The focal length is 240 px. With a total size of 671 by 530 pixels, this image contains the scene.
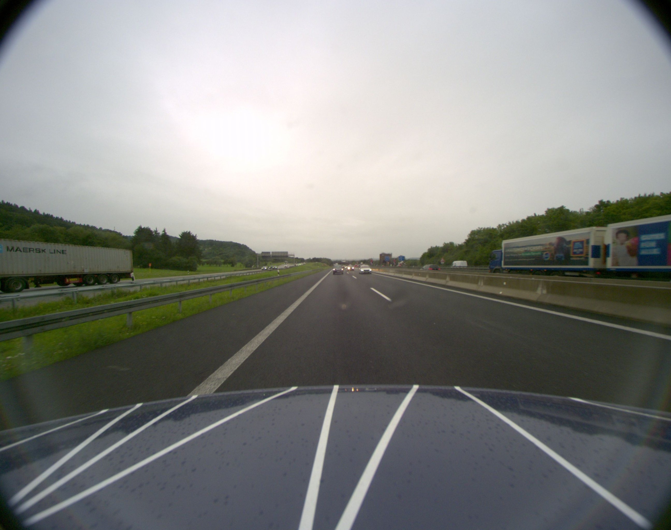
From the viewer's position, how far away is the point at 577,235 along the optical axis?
1551 centimetres

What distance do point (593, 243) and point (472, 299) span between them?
37.2 ft

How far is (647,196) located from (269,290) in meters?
68.6

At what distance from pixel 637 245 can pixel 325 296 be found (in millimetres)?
16635

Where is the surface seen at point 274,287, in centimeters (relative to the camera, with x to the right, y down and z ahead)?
(-494, 159, 1878)

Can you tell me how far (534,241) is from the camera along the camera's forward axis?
18.9 meters

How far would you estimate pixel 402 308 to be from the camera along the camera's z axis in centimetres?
873

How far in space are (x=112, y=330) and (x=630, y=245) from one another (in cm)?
2260

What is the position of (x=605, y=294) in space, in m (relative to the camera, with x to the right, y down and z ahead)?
(7.16, 0.72, 6.28)

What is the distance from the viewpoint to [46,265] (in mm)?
18369

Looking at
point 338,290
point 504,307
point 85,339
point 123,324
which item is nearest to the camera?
point 85,339

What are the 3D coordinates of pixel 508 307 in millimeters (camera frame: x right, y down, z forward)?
(5971, 1396, 8177)

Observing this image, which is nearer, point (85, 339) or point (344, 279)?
point (85, 339)

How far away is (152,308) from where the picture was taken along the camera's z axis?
6.90 meters

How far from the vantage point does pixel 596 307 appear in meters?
6.50

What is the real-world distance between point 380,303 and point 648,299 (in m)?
6.95

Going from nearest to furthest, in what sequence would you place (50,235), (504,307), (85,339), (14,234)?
(85,339) < (504,307) < (14,234) < (50,235)

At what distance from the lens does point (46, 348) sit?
482 cm

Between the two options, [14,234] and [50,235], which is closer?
[14,234]

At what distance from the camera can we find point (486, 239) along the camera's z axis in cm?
7586

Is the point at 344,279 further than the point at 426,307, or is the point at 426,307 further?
the point at 344,279

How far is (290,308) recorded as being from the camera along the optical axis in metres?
9.40

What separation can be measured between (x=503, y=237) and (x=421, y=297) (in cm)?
7435
